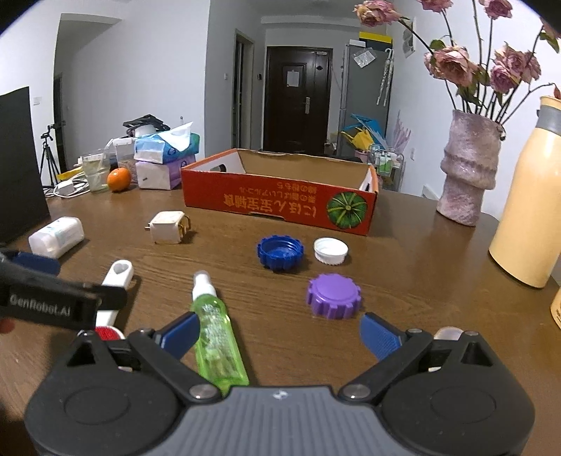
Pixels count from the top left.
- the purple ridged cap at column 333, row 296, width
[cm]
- approximately 5.2 cm
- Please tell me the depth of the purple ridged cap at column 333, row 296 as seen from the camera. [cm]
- approximately 24.0 cm
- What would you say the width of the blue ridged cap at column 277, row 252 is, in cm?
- approximately 5.2 cm
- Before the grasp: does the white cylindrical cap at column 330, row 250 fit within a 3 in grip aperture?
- yes
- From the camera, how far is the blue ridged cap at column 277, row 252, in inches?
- approximately 12.4 in
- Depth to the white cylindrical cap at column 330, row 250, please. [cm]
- approximately 31.5 cm
